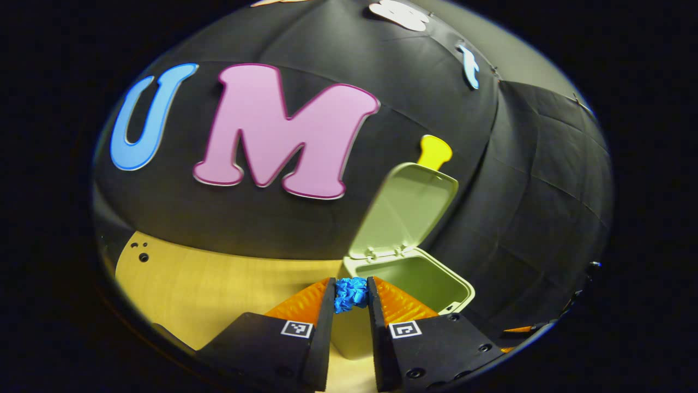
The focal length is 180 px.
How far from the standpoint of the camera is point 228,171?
316 mm

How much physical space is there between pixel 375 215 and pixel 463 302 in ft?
0.731

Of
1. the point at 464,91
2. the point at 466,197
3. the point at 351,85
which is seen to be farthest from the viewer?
the point at 466,197

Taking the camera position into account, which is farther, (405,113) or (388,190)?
(405,113)

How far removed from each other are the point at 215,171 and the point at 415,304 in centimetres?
43.0

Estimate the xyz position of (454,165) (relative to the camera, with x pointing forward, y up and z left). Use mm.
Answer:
(523, 146, -369)

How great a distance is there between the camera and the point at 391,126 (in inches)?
15.79

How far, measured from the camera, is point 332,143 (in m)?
0.376

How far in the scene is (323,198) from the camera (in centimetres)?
44.4

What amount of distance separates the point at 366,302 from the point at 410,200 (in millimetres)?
187

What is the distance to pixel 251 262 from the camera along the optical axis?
1.634 feet

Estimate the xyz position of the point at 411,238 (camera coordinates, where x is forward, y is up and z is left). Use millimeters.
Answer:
(321, -83, -123)

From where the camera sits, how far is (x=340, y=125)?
35.9 cm

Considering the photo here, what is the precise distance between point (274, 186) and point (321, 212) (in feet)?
0.492

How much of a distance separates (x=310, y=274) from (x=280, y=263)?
11.7 cm

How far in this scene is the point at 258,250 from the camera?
1.575 feet

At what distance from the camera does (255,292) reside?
383mm

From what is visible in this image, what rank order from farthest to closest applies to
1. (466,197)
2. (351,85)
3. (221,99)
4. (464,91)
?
(466,197)
(464,91)
(351,85)
(221,99)

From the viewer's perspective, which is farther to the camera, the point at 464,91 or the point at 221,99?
the point at 464,91

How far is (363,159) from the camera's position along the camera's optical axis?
0.425 m

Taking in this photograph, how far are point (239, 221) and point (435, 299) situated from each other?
20.29 inches

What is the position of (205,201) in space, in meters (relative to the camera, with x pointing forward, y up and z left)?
(0.326, 0.000, 0.357)
